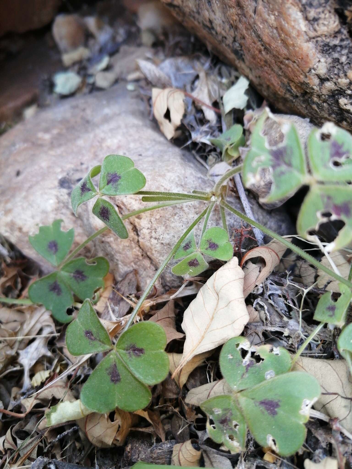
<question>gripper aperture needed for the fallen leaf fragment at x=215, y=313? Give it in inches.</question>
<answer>0.6 in.</answer>
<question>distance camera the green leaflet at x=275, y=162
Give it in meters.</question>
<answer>0.104 m.</answer>
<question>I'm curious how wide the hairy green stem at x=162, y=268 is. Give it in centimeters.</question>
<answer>0.1 cm.</answer>
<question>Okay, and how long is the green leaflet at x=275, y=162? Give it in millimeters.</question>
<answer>18 mm.</answer>
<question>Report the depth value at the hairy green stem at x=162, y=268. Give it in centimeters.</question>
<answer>13.1 cm.</answer>
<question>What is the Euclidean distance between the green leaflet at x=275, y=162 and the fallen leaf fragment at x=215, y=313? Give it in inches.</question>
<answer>1.7 in.</answer>
